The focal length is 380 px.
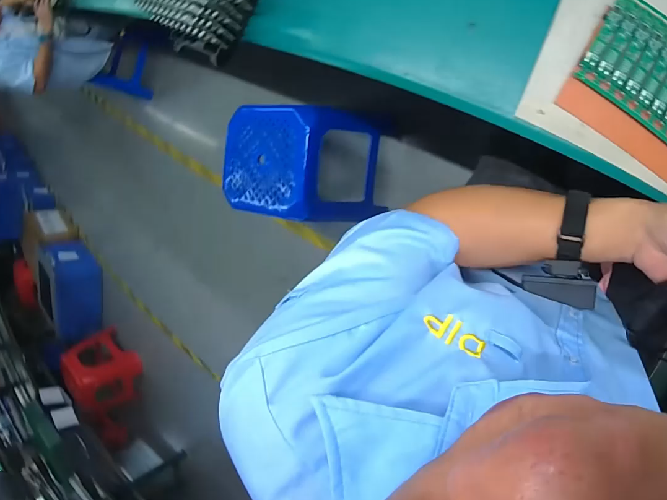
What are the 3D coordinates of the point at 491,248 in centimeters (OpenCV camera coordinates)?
(14.5, 0.1, 33.1)

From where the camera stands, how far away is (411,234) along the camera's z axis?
0.324 metres

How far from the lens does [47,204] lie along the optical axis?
1.941m

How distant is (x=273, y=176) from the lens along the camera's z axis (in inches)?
34.52

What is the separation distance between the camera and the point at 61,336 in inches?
73.74

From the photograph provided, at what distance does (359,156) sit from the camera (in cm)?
121.7

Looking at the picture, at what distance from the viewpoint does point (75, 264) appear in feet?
6.491

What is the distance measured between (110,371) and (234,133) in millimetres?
1691

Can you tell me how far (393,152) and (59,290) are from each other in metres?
1.978

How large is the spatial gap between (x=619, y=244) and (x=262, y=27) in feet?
1.676

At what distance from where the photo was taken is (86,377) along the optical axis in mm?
1654

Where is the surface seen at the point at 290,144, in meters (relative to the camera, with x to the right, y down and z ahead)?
(-0.101, -0.236, 0.842)

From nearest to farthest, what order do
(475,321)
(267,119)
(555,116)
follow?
(475,321) < (555,116) < (267,119)

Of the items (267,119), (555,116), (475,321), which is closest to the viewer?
(475,321)

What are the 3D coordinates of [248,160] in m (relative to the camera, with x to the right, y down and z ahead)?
(-0.211, -0.210, 0.891)

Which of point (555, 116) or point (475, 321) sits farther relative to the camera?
point (555, 116)

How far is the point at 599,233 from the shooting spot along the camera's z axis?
0.272 m

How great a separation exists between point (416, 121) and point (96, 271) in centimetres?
205.9

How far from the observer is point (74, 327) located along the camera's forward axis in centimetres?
190.7

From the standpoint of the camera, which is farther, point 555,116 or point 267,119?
point 267,119

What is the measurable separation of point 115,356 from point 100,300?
36.9 cm

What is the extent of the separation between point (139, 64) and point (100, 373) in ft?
5.271

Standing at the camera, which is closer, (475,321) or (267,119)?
(475,321)
